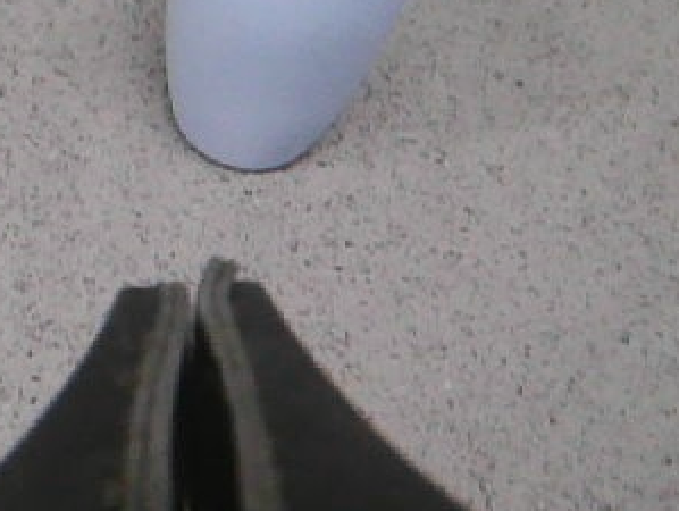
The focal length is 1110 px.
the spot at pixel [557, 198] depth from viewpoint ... 42 centimetres
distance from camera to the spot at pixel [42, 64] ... 39 centimetres
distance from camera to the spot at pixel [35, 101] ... 38 centimetres
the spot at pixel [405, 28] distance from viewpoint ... 45 centimetres
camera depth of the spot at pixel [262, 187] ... 39 centimetres
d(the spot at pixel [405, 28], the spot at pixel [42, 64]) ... 15 centimetres
